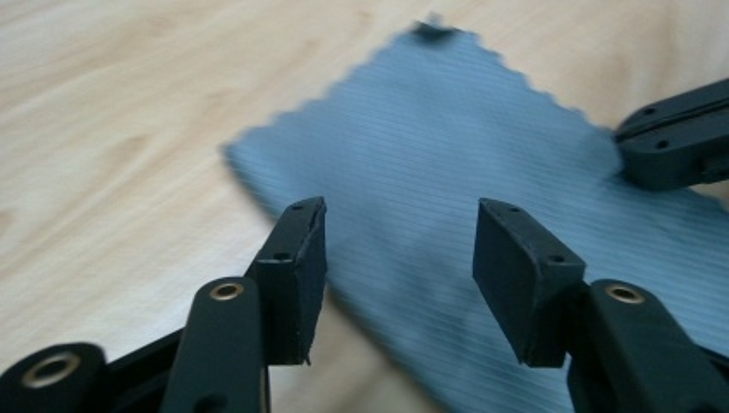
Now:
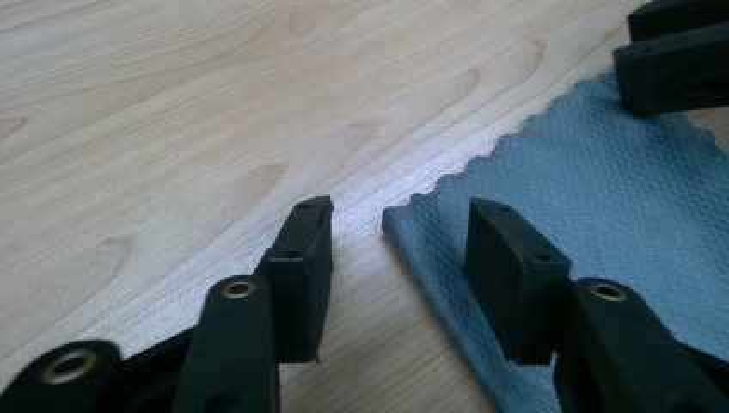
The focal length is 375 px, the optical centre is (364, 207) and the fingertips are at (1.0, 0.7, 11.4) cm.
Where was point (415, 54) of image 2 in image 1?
[262, 37]
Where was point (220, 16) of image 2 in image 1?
[91, 30]
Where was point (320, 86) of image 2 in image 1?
[180, 72]
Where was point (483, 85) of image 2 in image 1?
[318, 51]
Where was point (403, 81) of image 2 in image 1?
[250, 58]
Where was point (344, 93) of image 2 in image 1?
[200, 74]
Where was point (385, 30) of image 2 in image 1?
[237, 22]
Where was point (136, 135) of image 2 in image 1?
[15, 131]
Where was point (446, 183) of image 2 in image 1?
[284, 118]
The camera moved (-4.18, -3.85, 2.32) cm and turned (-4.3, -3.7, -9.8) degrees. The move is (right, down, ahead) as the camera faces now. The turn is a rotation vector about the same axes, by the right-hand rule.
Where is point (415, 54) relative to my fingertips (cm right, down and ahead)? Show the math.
In image 1: (262, 37)
Lens distortion: small
Corrected for the turn = (262, 37) rotated by (4.3, 3.7, 9.8) degrees = (317, -9)
Parallax in x = 317 - 415 = -98 px
Pixels from centre = 317 - 364 = -47 px
Depth = (focal length * move right - pixels from centre * move ahead) / parallax = (375 * (-4.18) - (-47) * 2.32) / (-98) = (-1567.5 - (-109.04)) / (-98) = -1458.46 / (-98) = 14.9 cm
Right of the camera = (x - centre x) * depth / focal length = (415 - 364) * 14.9 / 375 = 2.0 cm
Down from the camera = (y - centre y) * depth / focal length = (54 - 207) * 14.9 / 375 = -6.1 cm
From the fingertips = (right, down, depth) - fingertips = (2.0, -6.1, 14.9) - (1.0, 0.7, 11.4) = (1.0, -6.8, 3.5) cm
Between the fingers? no
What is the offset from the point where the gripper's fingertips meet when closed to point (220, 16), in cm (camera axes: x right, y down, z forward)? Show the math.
In image 1: (91, 30)
Lens distortion: small
Corrected for the turn = (91, 30) rotated by (4.3, 3.7, 9.8) degrees = (152, -40)
Parallax in x = 152 - 220 = -68 px
Pixels from centre = 152 - 364 = -212 px
Depth = (focal length * move right - pixels from centre * move ahead) / parallax = (375 * (-4.18) - (-212) * 2.32) / (-68) = (-1567.5 - (-491.84)) / (-68) = -1075.66 / (-68) = 15.8 cm
Right of the camera = (x - centre x) * depth / focal length = (220 - 364) * 15.8 / 375 = -6.1 cm
Down from the camera = (y - centre y) * depth / focal length = (16 - 207) * 15.8 / 375 = -8.0 cm
From the fingertips = (right, down, depth) - fingertips = (-6.1, -8.0, 15.8) - (1.0, 0.7, 11.4) = (-7.1, -8.7, 4.4) cm
Between the fingers? no
